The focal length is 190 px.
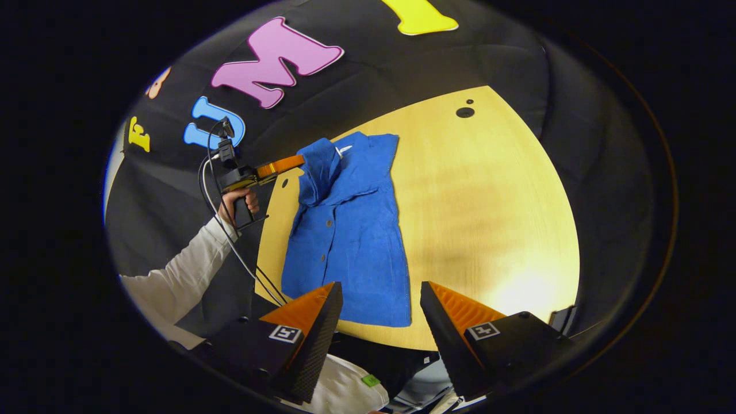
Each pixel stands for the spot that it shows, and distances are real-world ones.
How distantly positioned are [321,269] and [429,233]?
0.311 m

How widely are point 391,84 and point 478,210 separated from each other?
482 millimetres

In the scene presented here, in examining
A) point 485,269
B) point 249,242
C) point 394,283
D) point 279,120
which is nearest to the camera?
point 485,269

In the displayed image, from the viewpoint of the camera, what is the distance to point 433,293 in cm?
11.4

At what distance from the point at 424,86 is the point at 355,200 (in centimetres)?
47.7

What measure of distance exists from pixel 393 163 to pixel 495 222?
31.6cm

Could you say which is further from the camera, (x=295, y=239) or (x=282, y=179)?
(x=282, y=179)

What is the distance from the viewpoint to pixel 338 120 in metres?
0.608

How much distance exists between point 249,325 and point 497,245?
1.164ft

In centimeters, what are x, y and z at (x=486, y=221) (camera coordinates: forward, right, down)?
(29.4, 22.1, 2.0)

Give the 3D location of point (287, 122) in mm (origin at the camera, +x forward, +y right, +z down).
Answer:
(559, -305, -379)

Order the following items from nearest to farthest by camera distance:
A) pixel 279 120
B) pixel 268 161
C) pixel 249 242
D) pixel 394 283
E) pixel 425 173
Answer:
pixel 394 283
pixel 425 173
pixel 279 120
pixel 268 161
pixel 249 242

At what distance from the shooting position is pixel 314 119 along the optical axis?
579 mm

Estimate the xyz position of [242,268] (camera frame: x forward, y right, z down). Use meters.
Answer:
(1.040, -0.919, 0.465)

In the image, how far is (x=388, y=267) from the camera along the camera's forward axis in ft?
1.219

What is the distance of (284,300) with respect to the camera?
52.5 cm

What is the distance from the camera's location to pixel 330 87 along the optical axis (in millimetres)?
429

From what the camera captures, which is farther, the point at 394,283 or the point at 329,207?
the point at 329,207

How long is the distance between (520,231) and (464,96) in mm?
495

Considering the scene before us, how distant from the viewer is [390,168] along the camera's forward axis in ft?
1.561

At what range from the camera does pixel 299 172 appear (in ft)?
2.695

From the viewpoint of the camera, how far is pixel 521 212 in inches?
9.97

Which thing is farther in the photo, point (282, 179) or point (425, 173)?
point (282, 179)
